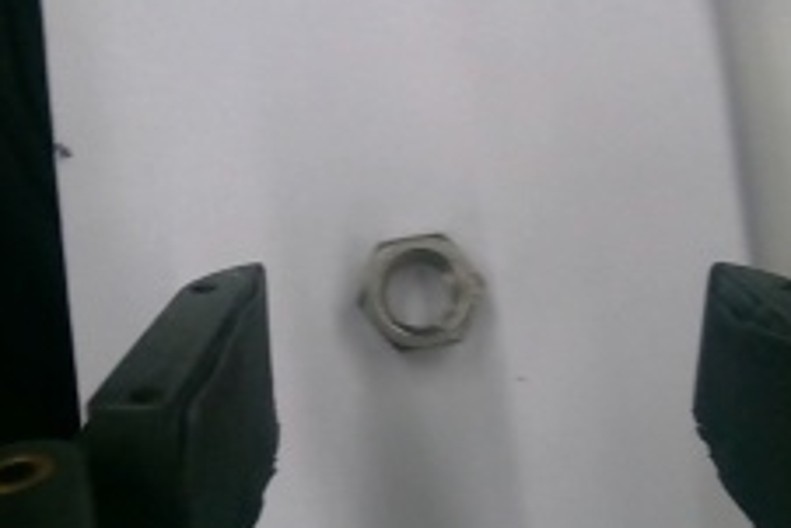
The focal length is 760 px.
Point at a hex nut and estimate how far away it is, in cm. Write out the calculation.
Position in the image: (428, 250)
Edge pixels: (362, 291), (481, 291)
Size in pixels = 481 - 362 = 119 px
True size ≈ 2.2 cm
Depth = focal length · true size / size in pixels = 760 · 2.2 / 119 = 14.1 cm
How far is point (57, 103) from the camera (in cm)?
14.8
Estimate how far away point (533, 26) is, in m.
0.15
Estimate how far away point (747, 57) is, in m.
0.15
